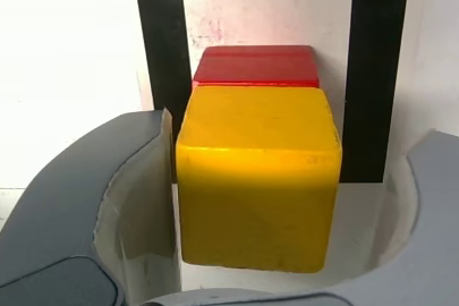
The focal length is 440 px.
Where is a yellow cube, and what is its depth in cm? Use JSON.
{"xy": [257, 149], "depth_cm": 10.6}
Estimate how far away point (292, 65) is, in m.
0.15
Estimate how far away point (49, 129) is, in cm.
21.3
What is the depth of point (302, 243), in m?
0.11
